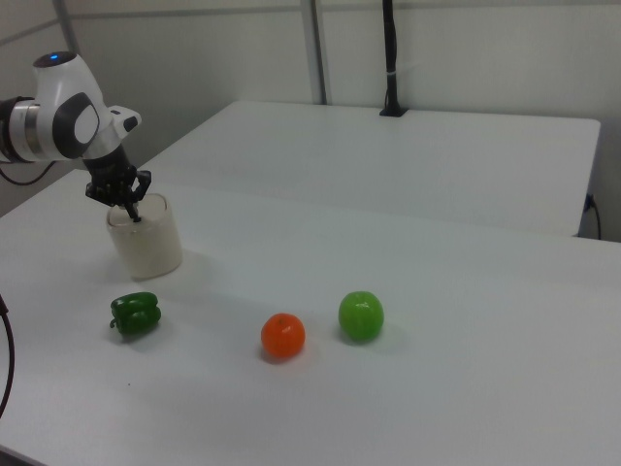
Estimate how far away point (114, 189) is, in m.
1.131
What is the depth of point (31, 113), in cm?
90.2
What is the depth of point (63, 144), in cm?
90.7
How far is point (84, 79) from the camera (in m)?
0.958
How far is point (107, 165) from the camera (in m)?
1.067
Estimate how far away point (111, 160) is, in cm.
106.4
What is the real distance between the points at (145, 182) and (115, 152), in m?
0.090
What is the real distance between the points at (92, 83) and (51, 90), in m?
0.080
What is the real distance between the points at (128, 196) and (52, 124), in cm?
27.6
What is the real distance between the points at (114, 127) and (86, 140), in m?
0.110
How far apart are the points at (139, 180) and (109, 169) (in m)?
0.078
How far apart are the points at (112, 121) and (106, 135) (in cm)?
2.8
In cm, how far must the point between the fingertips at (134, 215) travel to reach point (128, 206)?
3.2
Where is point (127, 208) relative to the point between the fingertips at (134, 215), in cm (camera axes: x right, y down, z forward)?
-0.5, -1.3, -2.9
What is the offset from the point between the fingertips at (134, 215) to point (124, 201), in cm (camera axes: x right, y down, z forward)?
-0.7, -2.6, -4.1
